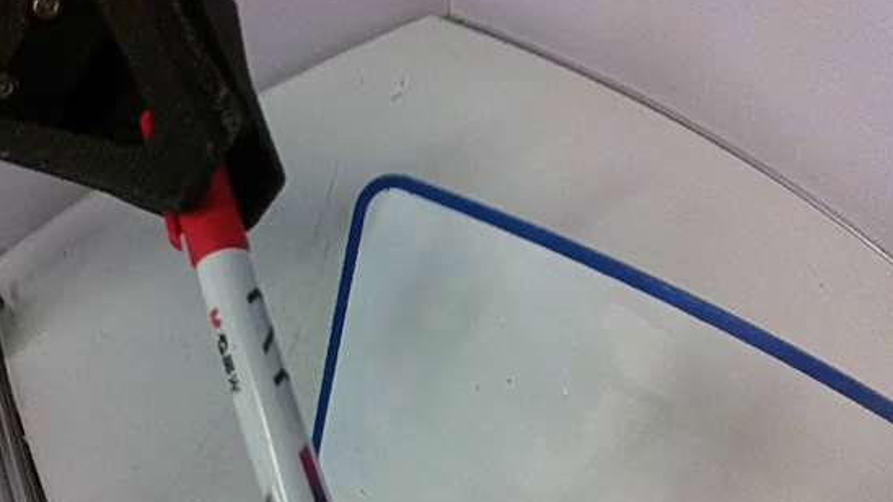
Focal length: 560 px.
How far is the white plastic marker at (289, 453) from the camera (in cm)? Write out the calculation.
Real span ≈ 1.0 cm
Opposite edges: (253, 466), (310, 446)
Span in the image = √((310 − 253)² + (466 − 446)²) = 60 px
Depth = focal length × real span / span in the image = 560 × 1.0 / 60 = 9.3 cm
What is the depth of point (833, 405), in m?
0.137
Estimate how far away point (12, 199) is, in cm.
56.9
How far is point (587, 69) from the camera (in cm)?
63.6
